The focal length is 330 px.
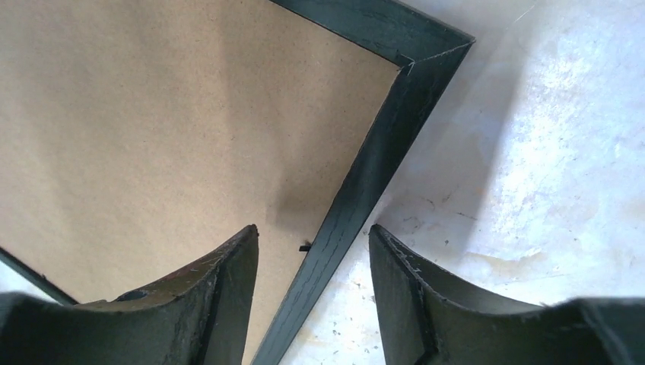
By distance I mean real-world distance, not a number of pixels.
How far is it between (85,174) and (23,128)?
5.3 cm

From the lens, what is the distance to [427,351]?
67mm

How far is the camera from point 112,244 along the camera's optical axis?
0.766ft

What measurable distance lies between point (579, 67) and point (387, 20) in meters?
0.059

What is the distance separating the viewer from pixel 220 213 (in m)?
0.173

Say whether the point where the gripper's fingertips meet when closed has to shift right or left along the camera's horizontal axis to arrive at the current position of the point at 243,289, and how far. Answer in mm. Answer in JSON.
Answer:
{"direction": "left", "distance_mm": 23}

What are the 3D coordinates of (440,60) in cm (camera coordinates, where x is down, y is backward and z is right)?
(-4.0, -10.5, 3.8)

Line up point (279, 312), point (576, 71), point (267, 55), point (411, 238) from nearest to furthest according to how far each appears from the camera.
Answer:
1. point (576, 71)
2. point (267, 55)
3. point (411, 238)
4. point (279, 312)

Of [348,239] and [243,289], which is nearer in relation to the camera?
[243,289]

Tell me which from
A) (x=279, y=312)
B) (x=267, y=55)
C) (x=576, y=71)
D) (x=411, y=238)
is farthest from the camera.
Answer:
(x=279, y=312)

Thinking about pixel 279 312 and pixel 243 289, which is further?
pixel 279 312

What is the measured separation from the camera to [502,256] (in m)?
0.132

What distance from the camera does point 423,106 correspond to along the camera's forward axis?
11.5 cm

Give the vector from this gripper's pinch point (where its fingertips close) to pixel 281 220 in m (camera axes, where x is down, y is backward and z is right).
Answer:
(-0.004, -0.009, -0.016)

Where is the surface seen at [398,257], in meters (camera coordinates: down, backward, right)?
(0.022, -0.100, 0.023)

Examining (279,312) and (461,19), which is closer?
(461,19)

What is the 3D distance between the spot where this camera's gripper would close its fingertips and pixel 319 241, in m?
0.011

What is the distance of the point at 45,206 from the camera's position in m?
0.249

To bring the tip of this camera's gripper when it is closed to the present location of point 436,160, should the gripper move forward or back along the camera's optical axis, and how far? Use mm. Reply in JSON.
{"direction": "back", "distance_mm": 24}

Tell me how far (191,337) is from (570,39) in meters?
0.126

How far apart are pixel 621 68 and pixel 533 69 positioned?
0.071ft

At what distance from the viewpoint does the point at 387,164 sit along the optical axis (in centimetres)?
13.0

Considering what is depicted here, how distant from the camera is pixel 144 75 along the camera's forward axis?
151 mm

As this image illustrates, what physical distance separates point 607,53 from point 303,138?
3.91 inches

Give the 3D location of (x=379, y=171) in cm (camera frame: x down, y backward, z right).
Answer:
(-0.5, -13.2, 2.3)

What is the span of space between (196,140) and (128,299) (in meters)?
0.100

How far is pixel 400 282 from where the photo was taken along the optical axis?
3.47 inches
